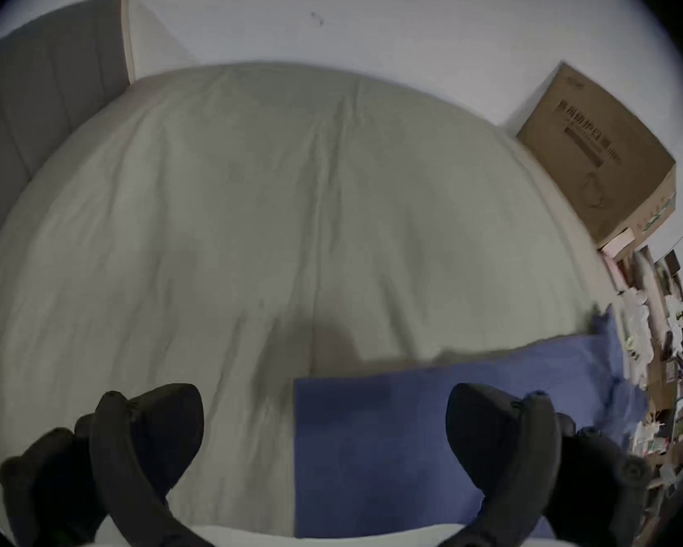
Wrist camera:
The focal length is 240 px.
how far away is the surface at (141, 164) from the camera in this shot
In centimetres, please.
19.1
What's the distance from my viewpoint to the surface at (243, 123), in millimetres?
264
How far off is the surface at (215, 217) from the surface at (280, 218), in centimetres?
5.6
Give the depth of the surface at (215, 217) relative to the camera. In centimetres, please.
17.5
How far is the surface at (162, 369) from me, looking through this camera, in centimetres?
11.0
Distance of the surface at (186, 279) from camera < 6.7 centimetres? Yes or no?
No.
